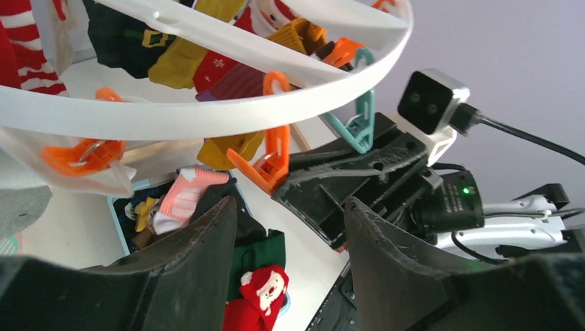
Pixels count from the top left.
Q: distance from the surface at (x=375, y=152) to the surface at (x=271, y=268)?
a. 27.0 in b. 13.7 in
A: b. 13.7 in
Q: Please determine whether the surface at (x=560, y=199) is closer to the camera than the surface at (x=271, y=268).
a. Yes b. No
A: a. Yes
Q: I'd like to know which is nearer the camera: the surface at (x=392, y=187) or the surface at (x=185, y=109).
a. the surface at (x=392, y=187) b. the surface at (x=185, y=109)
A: b. the surface at (x=185, y=109)
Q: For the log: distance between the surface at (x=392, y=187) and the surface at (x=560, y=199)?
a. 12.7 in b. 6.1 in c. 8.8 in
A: a. 12.7 in
